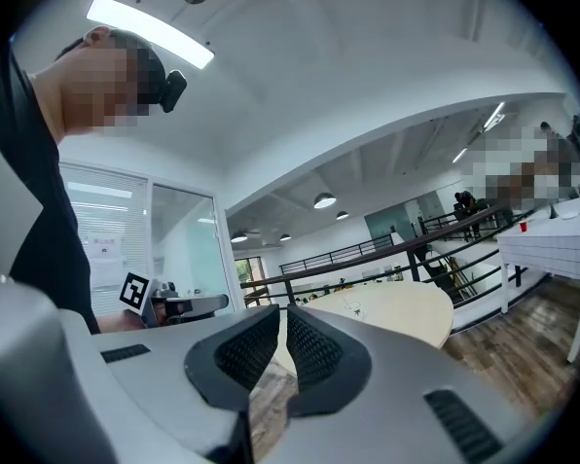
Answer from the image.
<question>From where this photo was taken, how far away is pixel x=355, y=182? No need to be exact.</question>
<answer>Maybe 5.9 meters.</answer>
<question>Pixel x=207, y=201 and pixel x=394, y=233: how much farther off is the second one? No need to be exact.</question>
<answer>3.5 meters behind.</answer>
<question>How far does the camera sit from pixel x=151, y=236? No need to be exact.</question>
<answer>I'd say 1.1 meters.</answer>
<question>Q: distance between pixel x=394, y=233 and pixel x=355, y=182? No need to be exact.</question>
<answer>Around 2.7 meters.</answer>
